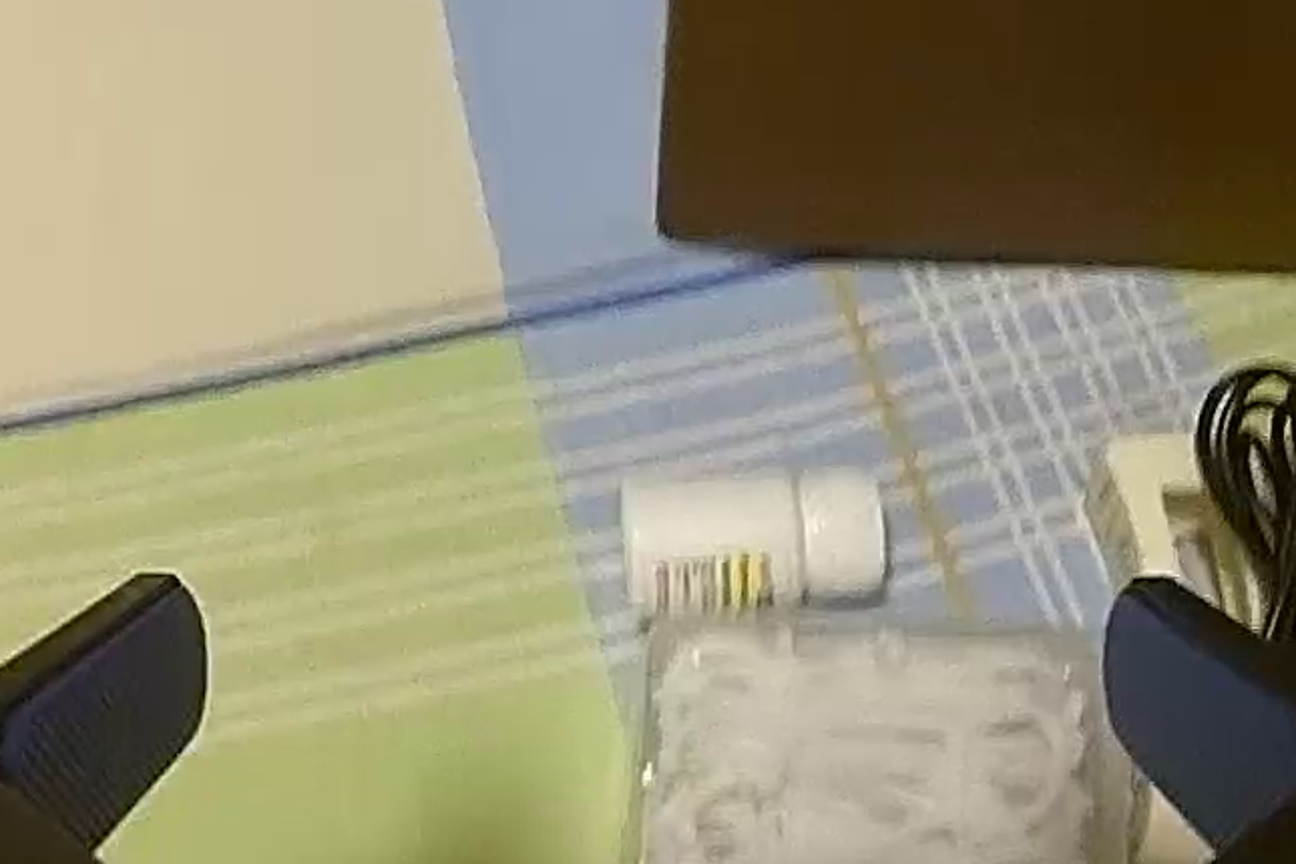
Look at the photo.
### To group a napkin with the box at <915, 47>, which side of the photo, right or left, should it be placed on?
right

### Would you need to add to the box at <915, 47>'s x-coordinate to reach the centre's x?
no

